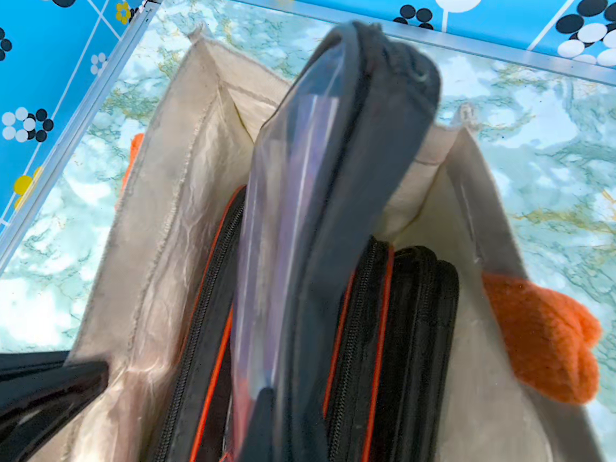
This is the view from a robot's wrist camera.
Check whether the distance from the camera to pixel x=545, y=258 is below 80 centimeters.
Yes
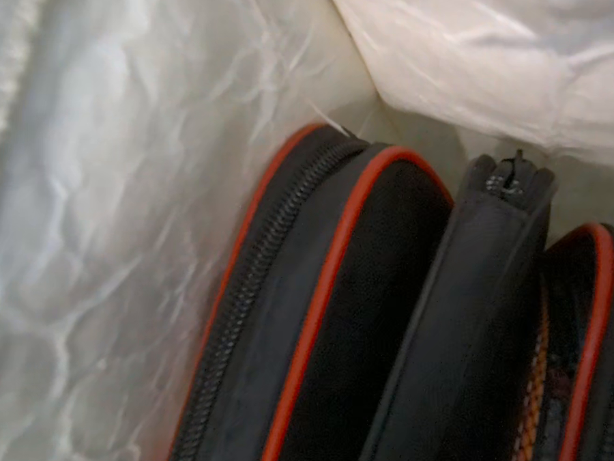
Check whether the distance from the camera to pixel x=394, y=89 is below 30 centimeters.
Yes
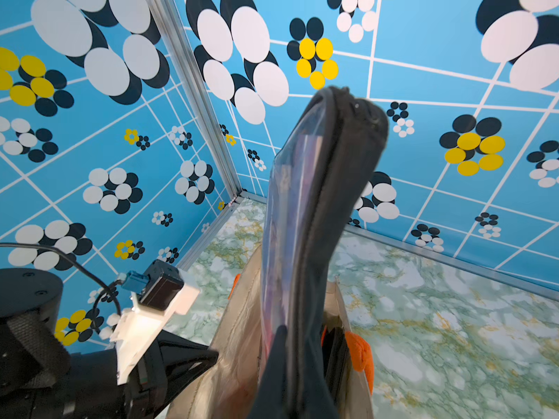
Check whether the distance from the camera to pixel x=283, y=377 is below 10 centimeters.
Yes
